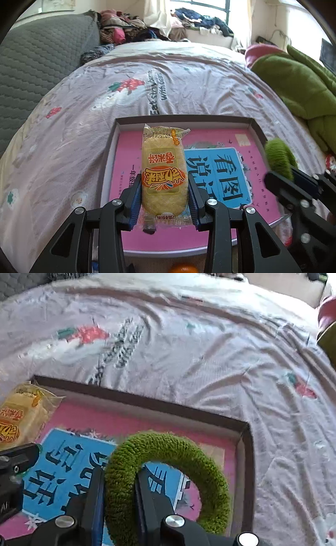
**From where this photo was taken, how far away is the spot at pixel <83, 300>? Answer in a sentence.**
The spot at pixel <83, 300> sits 24.3 inches from the camera.

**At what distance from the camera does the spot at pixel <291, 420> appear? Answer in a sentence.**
Seen from the camera, the spot at pixel <291, 420> lies at a depth of 13.2 inches.

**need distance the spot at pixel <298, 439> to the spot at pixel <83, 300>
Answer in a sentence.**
Measured in 3D, the distance from the spot at pixel <298, 439> to the spot at pixel <83, 300> is 25.1 inches.

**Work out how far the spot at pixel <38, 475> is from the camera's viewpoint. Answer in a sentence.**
Relative to the camera, the spot at pixel <38, 475> sits at a depth of 8.6 inches.

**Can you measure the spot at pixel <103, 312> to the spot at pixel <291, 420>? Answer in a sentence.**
The real-world distance between the spot at pixel <103, 312> and the spot at pixel <291, 420> is approximately 19.2 inches.

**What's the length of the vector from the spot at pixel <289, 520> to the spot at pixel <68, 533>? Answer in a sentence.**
The estimated distance from the spot at pixel <68, 533> to the spot at pixel <289, 520> is 9.4 inches.

